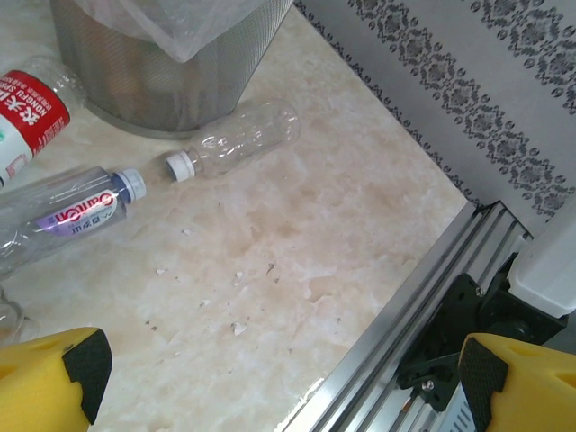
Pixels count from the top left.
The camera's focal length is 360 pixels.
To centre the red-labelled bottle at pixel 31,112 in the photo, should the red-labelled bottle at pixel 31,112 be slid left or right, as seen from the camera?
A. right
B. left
A. right
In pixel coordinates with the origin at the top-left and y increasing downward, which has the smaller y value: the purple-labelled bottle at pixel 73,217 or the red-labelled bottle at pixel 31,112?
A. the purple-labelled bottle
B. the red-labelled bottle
B. the red-labelled bottle
